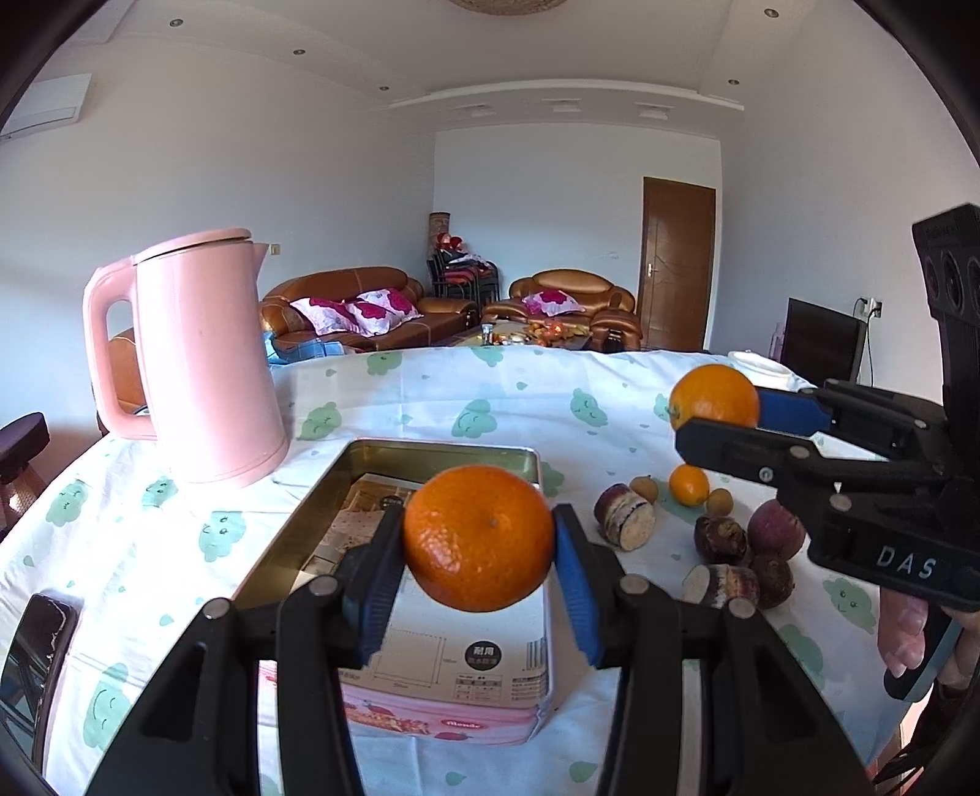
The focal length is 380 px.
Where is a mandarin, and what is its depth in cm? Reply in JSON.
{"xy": [478, 531], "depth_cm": 9.6}
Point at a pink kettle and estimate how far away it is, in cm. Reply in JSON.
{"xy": [215, 421], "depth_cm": 26.7}
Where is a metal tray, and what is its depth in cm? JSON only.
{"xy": [406, 460], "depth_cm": 29.4}
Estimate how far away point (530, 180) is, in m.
3.75
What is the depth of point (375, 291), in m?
2.96
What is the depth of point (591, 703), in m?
0.14
